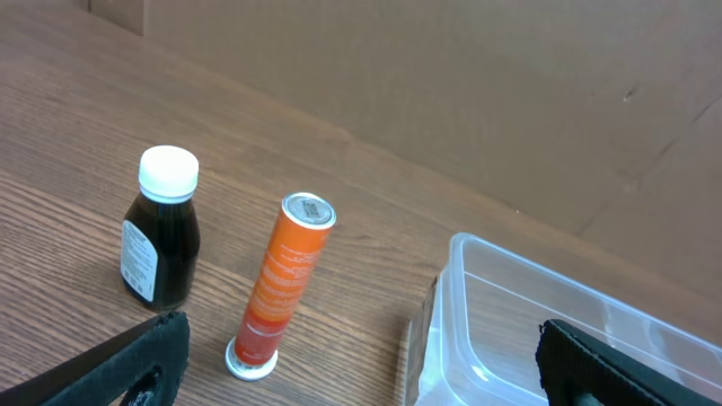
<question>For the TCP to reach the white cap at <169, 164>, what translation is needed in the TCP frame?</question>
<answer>left by 10.8 centimeters, up by 0.2 centimeters, forward by 12.3 centimeters</answer>
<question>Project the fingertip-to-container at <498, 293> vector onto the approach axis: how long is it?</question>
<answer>16.3 centimeters</answer>
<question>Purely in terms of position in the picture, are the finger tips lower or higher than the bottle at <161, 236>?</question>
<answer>lower</answer>
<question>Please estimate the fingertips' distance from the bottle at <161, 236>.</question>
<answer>16.8 centimeters</answer>
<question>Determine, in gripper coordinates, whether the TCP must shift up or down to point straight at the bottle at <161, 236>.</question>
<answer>down</answer>
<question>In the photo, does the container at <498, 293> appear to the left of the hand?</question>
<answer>nope</answer>
